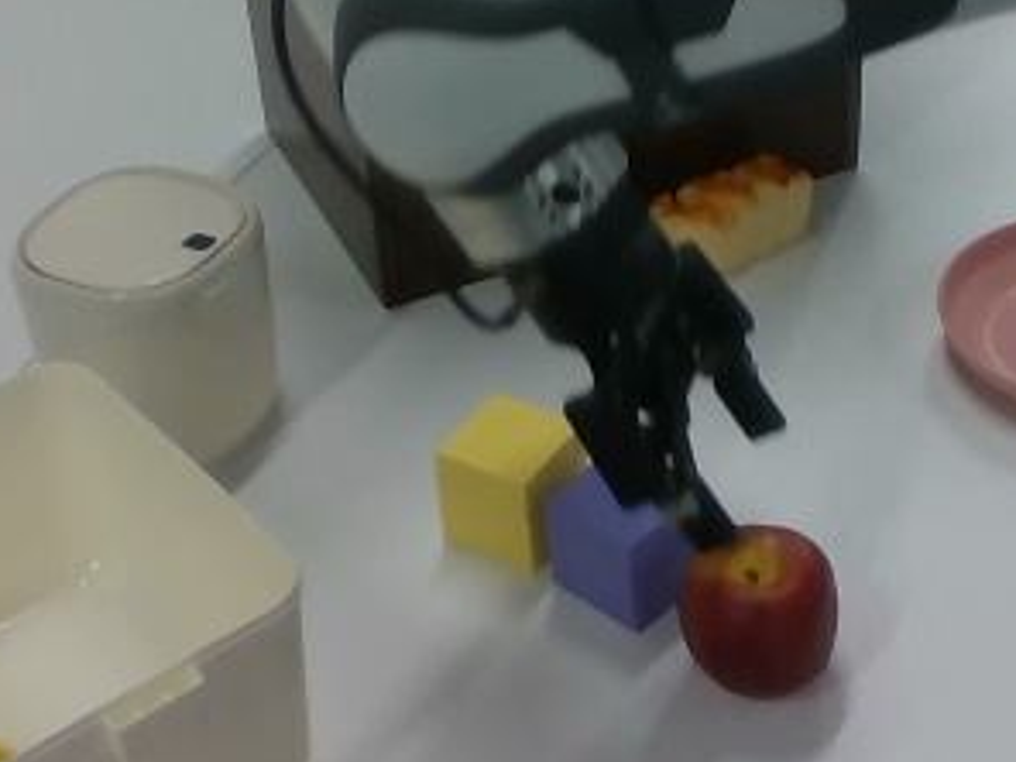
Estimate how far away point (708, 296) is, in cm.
103.0
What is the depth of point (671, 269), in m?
0.95
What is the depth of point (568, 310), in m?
0.94
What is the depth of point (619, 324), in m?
0.94
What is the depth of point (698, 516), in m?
0.95
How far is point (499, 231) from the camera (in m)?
0.93
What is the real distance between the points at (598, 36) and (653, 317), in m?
0.26
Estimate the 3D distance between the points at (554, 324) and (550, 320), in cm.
0.2
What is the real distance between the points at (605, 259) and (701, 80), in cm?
20.6
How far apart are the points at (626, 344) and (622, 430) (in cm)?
4.4
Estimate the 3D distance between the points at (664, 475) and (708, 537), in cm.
4.6
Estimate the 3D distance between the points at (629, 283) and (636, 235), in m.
0.02
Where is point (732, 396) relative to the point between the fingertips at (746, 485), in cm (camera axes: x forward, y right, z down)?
3.2, -0.2, -3.9
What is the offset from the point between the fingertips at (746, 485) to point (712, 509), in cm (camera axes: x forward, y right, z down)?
-4.9, -2.2, 0.4
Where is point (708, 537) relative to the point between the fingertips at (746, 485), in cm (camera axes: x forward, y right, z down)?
-5.0, -2.4, 1.6
